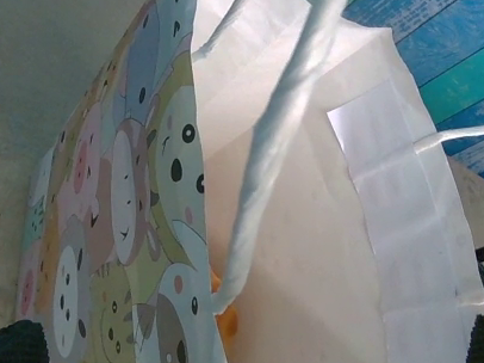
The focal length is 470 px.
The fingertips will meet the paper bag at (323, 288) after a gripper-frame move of 0.037 metres to the right, 0.098 metres down and 0.133 metres forward.
